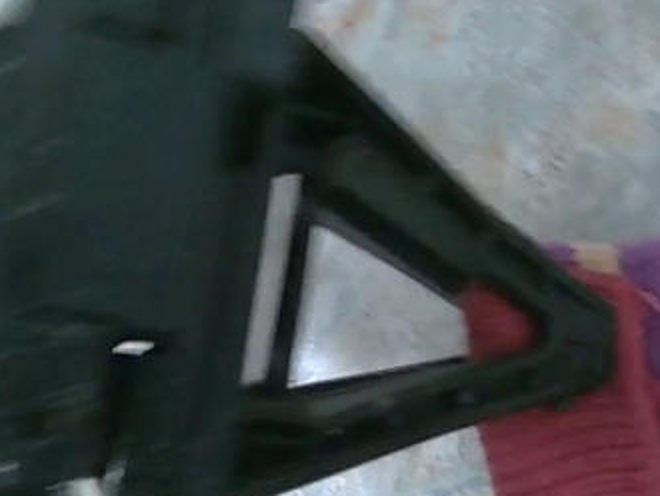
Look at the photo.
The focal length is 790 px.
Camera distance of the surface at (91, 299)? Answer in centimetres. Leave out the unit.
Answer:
6.9
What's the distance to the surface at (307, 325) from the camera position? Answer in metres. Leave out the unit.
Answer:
0.212
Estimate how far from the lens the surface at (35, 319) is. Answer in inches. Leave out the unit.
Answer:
2.6
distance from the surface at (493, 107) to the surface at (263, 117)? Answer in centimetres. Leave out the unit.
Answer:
12.7
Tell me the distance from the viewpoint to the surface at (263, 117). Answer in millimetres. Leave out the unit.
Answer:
84
